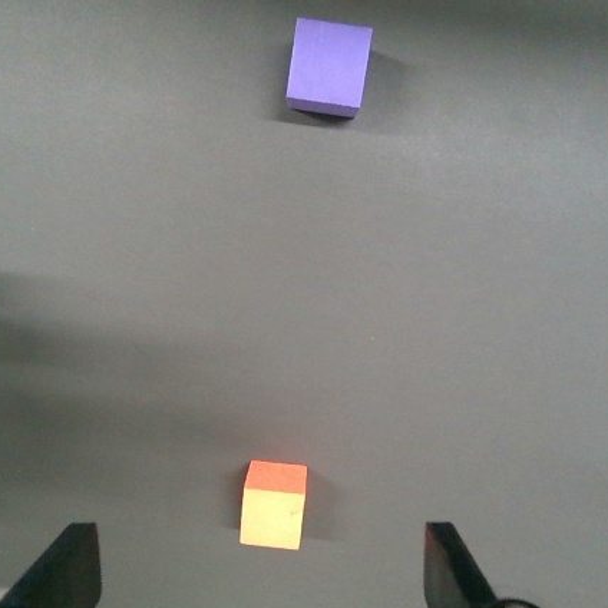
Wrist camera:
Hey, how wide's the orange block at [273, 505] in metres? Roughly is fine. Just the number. 0.06
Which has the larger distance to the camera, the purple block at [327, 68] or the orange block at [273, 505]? orange block
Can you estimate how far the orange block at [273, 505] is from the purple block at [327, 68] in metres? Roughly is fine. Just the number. 0.40
